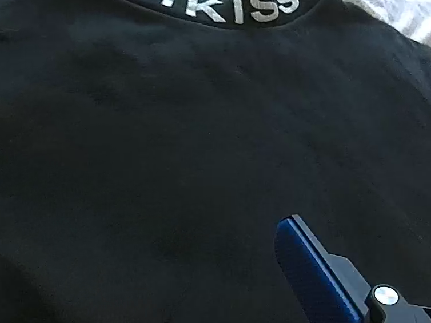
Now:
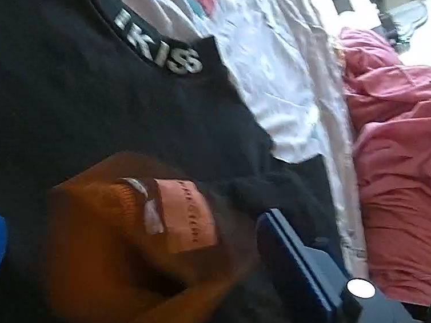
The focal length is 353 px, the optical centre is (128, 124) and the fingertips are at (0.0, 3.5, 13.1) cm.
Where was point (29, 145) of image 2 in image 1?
[82, 168]
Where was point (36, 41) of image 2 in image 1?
[67, 64]
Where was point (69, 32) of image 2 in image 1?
[105, 39]
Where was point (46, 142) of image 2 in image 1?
[102, 159]
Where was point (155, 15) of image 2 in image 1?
out of view
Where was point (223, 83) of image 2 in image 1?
[338, 7]
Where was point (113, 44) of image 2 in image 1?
[167, 27]
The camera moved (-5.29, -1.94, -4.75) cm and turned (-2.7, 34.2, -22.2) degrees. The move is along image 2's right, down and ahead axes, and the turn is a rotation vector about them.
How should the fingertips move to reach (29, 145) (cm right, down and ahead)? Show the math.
Match in image 1: (82, 168)
Lens distortion: small
Corrected for the turn = (82, 168) rotated by (2.7, -34.2, 22.2) degrees = (-195, 85)
Disparity in x = -195 − 29 = -224 px
Pixels from centre = -195 − 128 = -323 px
Depth = (focal length × move right − pixels from centre × move ahead) ÷ disparity = (353 × (-5.29) − (-323) × (-4.75)) ÷ (-224) = (-1867.37 − 1534.25) ÷ (-224) = -3401.62 ÷ (-224) = 15.2 cm
Right of the camera = (x − centre x) × depth ÷ focal length = (29 − 128) × 15.2 ÷ 353 = -4.3 cm
Down from the camera = (y − centre y) × depth ÷ focal length = (145 − 124) × 15.2 ÷ 353 = 0.9 cm
From the fingertips = (right, down, depth) − fingertips = (-4.3, 0.9, 15.2) − (0.0, 3.5, 13.1) = (-4.3, -2.6, 2.1) cm
Between the fingers? no
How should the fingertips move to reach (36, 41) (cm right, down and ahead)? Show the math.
Match in image 1: (67, 64)
Lens distortion: small
Corrected for the turn = (67, 64) rotated by (2.7, -34.2, 22.2) degrees = (-160, -52)
Disparity in x = -160 − 36 = -196 px
Pixels from centre = -160 − 128 = -288 px
Depth = (focal length × move right − pixels from centre × move ahead) ÷ disparity = (353 × (-5.29) − (-288) × (-4.75)) ÷ (-196) = (-1867.37 − 1368) ÷ (-196) = -3235.37 ÷ (-196) = 16.5 cm
Right of the camera ≈ -4.5 cm
Down from the camera ≈ -4.0 cm
From the fingertips = (right, down, depth) − fingertips = (-4.5, -4.0, 16.5) − (0.0, 3.5, 13.1) = (-4.5, -7.5, 3.4) cm
Between the fingers? no
